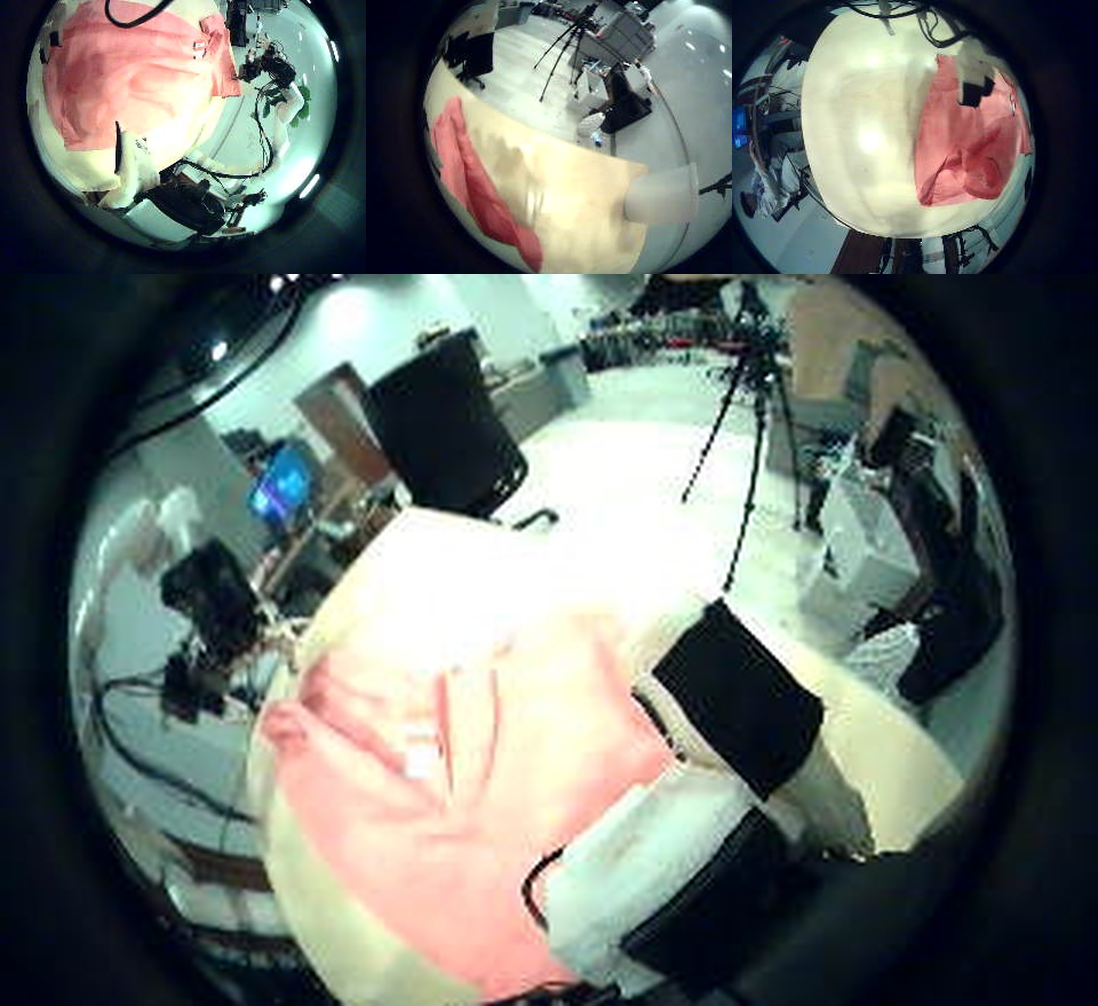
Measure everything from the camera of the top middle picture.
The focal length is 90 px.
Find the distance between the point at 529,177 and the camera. Approx. 19.1 cm
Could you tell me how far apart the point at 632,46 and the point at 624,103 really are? Approx. 112.5 cm
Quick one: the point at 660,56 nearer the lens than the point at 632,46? Yes
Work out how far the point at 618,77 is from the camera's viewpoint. Approx. 75.3 cm
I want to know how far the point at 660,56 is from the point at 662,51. Approx. 13.0 cm
